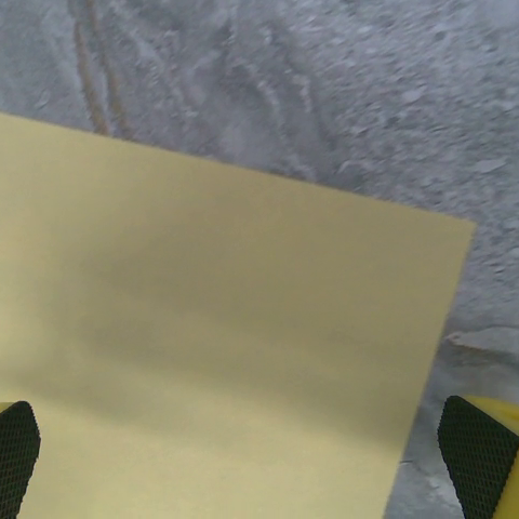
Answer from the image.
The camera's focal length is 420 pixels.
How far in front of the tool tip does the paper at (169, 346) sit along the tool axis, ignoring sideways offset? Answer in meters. 0.019 meters
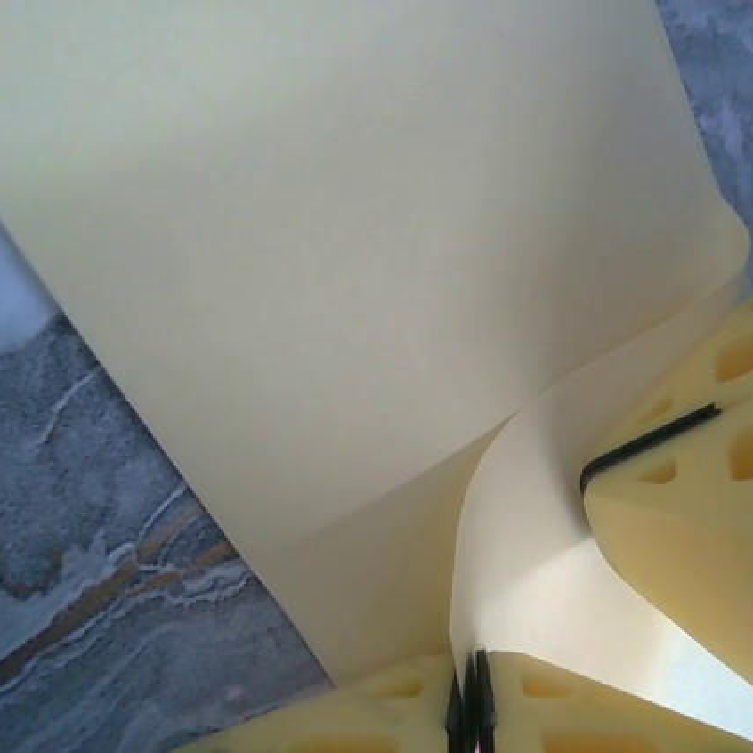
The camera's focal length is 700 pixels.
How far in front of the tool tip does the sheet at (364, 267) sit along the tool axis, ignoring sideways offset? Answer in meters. 0.015 meters
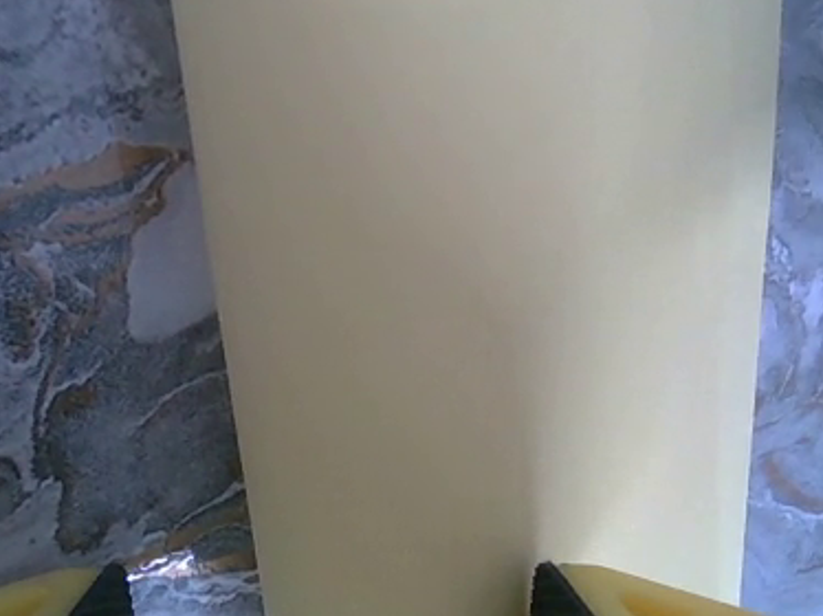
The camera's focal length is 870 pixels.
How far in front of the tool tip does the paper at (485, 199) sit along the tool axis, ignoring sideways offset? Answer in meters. 0.016 meters
